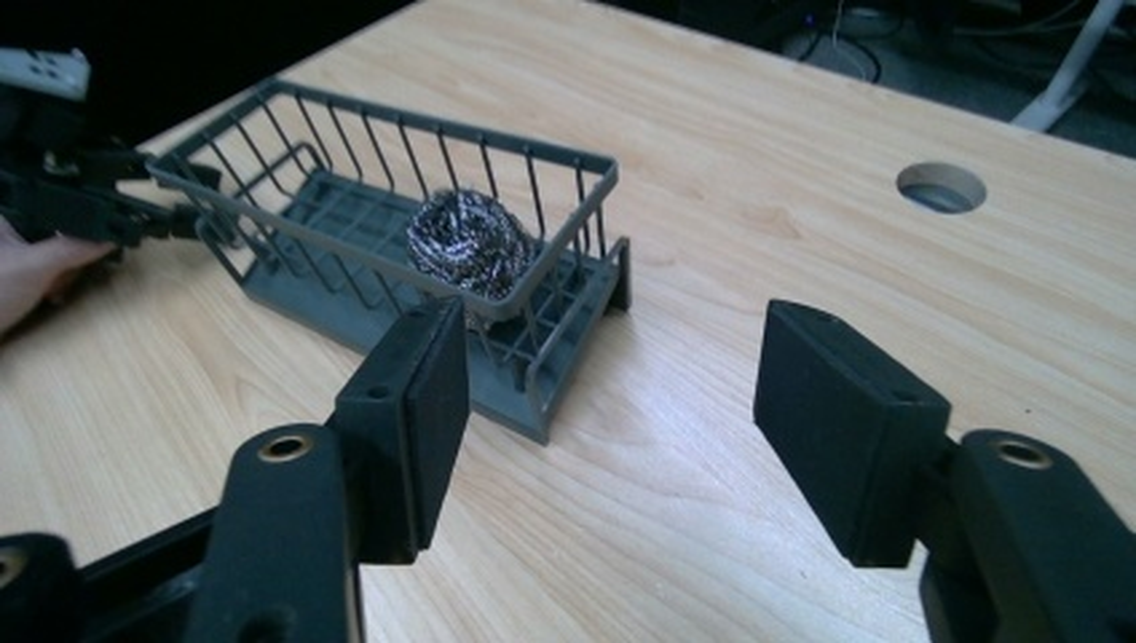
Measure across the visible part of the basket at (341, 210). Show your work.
True size ~ 13.5 cm
Opposite edges: (337, 338), (447, 120)
Size in pixels = sqrt((447 - 337)**2 + (338 - 120)**2) = 244 px
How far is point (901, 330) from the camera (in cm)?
30.0
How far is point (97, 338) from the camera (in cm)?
37.0
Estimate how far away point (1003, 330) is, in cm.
29.3
